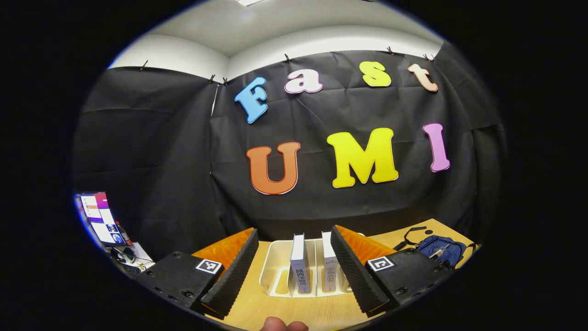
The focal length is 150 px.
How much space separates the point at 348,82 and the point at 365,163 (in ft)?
1.58

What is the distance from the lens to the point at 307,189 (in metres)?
0.67

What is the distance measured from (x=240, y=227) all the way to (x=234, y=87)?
994mm

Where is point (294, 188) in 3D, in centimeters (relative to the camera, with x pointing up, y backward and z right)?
(-11.4, -68.5, 0.3)

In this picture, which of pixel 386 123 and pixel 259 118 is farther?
pixel 259 118

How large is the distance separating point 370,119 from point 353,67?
37.8cm

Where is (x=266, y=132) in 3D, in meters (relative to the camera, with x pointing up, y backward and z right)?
(0.201, -0.709, -0.137)

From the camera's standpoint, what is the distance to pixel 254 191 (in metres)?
0.72

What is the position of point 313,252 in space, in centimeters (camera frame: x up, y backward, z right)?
(-34.3, -43.4, 6.9)

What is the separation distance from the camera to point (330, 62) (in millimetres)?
614

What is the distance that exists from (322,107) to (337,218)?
0.61m

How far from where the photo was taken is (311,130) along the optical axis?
2.162ft

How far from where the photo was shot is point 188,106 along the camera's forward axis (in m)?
0.59

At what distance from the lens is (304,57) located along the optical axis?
25.43 inches

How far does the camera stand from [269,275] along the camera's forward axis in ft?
1.20

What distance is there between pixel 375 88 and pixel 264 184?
815mm

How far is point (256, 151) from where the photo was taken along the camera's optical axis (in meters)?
0.71

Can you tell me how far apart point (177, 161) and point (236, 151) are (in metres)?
0.33

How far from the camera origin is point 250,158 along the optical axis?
2.338ft
